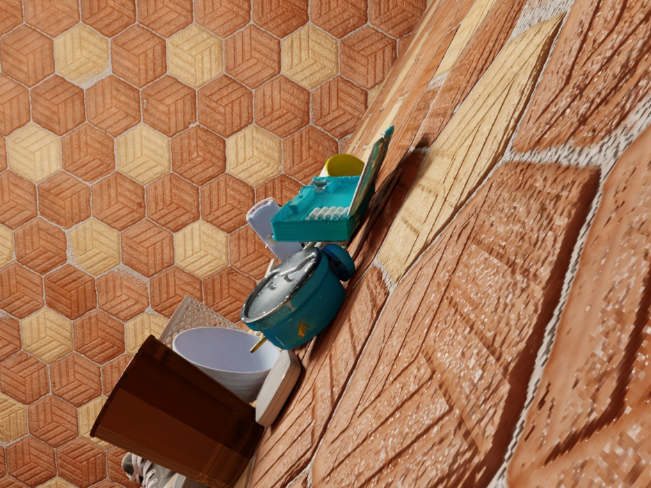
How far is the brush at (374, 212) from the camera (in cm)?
80.0
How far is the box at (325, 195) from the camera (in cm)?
80.3
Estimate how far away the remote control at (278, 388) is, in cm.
73.3
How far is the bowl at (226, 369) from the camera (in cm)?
87.1
